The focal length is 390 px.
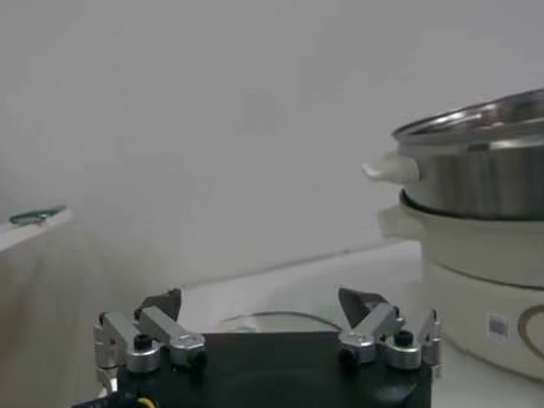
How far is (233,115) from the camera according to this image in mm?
699

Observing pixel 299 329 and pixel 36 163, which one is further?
pixel 36 163

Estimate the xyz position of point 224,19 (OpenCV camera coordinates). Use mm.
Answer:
(-83, -316, 667)

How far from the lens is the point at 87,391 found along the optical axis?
813 millimetres

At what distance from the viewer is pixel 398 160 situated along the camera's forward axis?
0.40 metres

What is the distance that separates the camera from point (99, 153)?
717 millimetres

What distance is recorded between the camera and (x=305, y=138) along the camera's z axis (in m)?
0.71

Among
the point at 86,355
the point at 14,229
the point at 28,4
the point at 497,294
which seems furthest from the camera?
the point at 86,355

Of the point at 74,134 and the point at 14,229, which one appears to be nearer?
the point at 14,229

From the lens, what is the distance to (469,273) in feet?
1.21

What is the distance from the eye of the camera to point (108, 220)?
74.3 cm

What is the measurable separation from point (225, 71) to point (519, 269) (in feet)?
1.75

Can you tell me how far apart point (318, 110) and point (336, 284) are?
29.7 centimetres

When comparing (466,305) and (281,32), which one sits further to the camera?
(281,32)

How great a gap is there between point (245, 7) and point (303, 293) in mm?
483

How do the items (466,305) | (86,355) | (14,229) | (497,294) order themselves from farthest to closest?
1. (86,355)
2. (14,229)
3. (466,305)
4. (497,294)

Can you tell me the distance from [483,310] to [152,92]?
60.0 centimetres

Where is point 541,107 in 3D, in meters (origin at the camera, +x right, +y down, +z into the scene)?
(0.329, -0.119, 0.507)

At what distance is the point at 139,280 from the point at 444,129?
0.60 metres

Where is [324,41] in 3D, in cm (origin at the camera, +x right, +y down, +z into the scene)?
(8.8, -27.5, 67.2)

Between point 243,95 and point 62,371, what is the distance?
692mm

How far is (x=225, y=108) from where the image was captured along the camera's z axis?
697 mm

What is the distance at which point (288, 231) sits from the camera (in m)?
0.74
